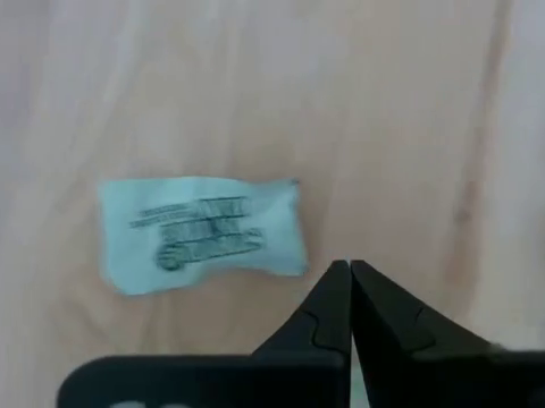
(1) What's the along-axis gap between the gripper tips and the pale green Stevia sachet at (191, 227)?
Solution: 1.1 cm
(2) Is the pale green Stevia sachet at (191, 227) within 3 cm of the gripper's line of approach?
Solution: no
